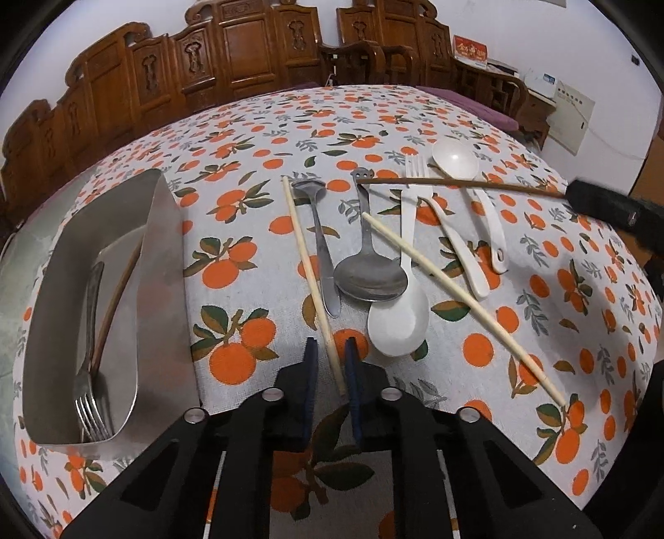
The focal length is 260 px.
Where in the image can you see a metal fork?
(85, 375)

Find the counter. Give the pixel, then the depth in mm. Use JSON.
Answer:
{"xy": [257, 137], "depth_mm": 298}

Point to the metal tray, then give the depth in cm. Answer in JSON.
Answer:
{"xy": [166, 290], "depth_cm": 12.3}

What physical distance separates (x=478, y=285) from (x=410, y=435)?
11.8 centimetres

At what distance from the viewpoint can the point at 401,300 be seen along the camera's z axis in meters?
0.14

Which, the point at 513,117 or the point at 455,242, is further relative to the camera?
the point at 513,117

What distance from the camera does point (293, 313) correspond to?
0.473 ft

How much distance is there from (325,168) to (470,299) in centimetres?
18.0

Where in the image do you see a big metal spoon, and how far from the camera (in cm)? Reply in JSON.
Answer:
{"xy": [369, 274], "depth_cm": 14.1}

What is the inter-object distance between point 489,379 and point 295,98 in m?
0.57

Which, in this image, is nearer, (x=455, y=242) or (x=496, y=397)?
(x=496, y=397)

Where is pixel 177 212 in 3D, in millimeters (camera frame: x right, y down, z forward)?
(-133, -60, 187)

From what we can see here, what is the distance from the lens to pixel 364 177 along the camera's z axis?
22.3 centimetres

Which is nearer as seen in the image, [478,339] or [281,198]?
[478,339]

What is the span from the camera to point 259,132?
309mm

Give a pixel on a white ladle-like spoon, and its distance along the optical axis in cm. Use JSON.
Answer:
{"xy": [455, 160], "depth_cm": 22.5}

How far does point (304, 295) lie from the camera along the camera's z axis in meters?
0.15

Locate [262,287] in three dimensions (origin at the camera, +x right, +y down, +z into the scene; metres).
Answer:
(-0.043, 0.003, 0.155)

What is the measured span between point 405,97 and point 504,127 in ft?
2.23

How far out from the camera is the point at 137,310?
84 mm

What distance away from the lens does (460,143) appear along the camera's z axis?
0.754 feet

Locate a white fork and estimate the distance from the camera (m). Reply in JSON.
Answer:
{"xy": [440, 216], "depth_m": 0.183}

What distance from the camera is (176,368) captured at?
10.2cm
